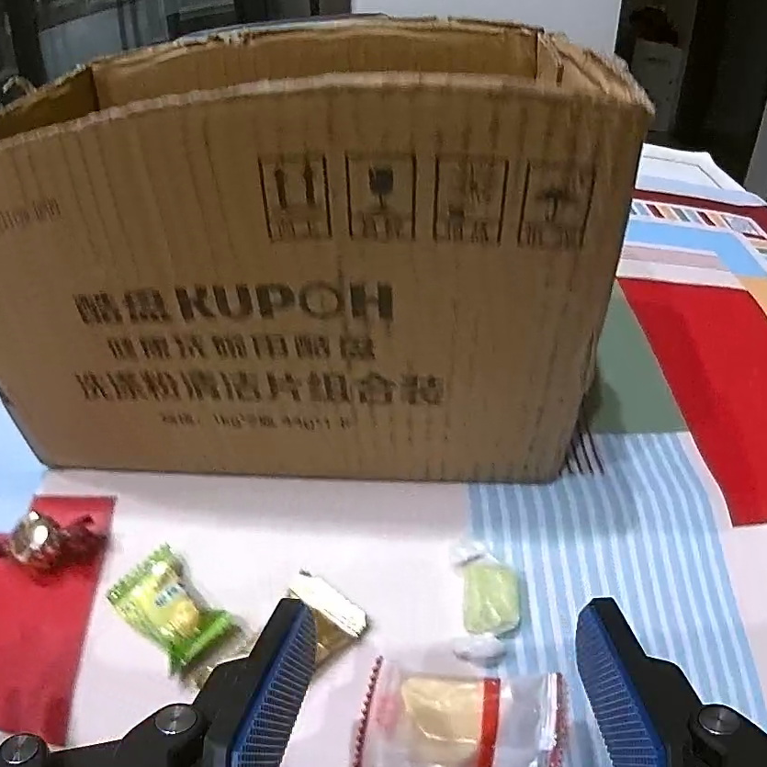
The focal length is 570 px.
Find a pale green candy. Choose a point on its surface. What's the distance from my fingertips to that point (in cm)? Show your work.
Where the fingertips would meet: at (450, 613), depth ≈ 12.9 cm
Pale green candy: at (490, 584), depth ≈ 18.6 cm
Forward = object depth - fingertip depth = 18.6 - 12.9 = 5.7 cm
Right of the fingertips ≈ 1.4 cm
Down from the fingertips ≈ 0.6 cm
Straight-line distance = sqrt(forward^2 + right^2 + down^2) = sqrt(5.7^2 + 1.4^2 + 0.6^2) = 5.9 cm
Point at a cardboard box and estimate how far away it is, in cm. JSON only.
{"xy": [322, 248], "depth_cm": 13.7}
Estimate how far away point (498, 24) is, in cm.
19.8
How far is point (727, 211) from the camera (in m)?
0.43
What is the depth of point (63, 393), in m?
0.18
